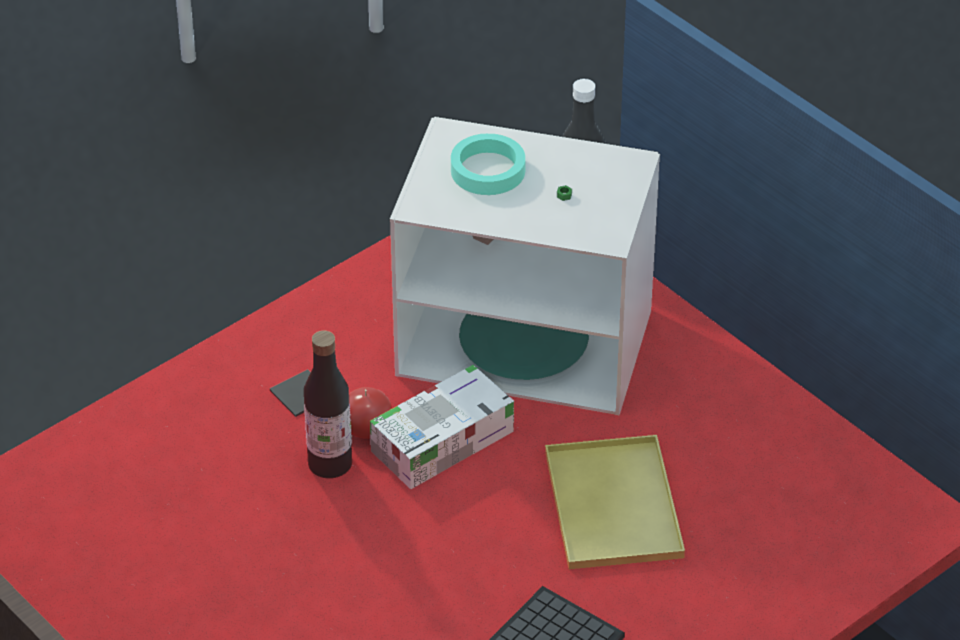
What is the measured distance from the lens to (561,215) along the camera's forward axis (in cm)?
373.1

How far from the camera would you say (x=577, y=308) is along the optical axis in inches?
149.96

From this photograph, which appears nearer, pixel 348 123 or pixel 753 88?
pixel 753 88

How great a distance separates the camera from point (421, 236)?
391.6 centimetres

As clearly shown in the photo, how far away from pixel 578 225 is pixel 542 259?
0.573ft

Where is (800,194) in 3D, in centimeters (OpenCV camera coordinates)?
(46.9, -18.4, 412.9)

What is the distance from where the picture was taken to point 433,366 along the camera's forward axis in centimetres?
393.2

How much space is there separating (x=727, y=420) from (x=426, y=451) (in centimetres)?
42.8

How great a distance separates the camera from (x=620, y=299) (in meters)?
3.822

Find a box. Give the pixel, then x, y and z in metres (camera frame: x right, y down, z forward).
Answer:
(442, 426), at (-0.050, 0.142, 3.770)

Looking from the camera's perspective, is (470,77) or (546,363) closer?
(546,363)

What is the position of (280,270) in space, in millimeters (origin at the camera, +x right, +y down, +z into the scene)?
(-362, -90, 5113)

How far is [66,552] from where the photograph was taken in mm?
3687

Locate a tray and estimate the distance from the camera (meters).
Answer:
[613, 502], 3.746 meters

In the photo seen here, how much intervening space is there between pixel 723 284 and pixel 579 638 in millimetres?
983

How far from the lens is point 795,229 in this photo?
13.710 ft

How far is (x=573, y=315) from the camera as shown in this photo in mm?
3799

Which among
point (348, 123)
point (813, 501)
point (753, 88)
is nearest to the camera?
point (813, 501)

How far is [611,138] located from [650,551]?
1821 millimetres
